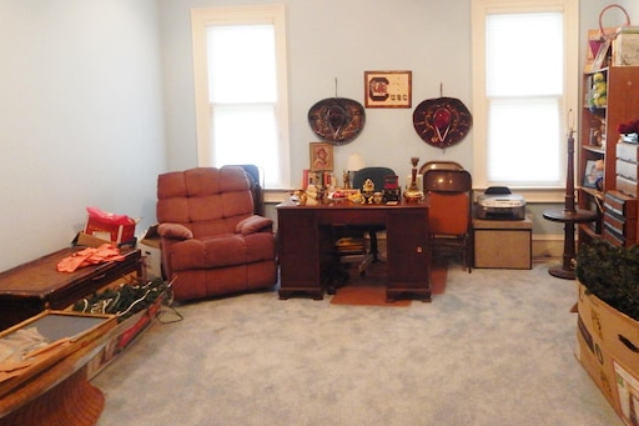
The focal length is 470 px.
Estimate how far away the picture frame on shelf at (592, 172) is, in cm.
406.6
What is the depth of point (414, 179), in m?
3.61
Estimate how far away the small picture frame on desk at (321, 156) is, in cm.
467.2
